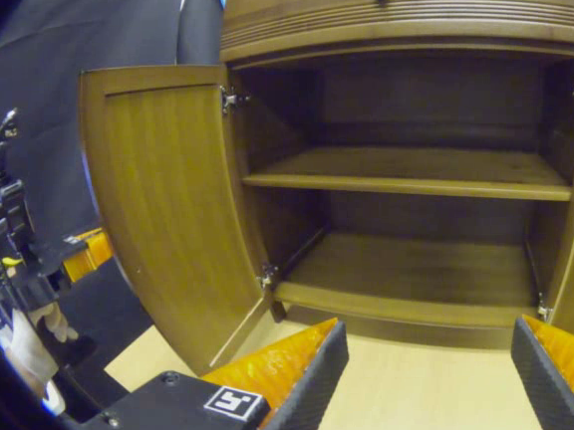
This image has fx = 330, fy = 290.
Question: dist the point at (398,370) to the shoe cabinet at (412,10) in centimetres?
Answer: 67 centimeters

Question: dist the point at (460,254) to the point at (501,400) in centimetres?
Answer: 41 centimeters

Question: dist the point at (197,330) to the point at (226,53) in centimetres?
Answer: 50 centimeters

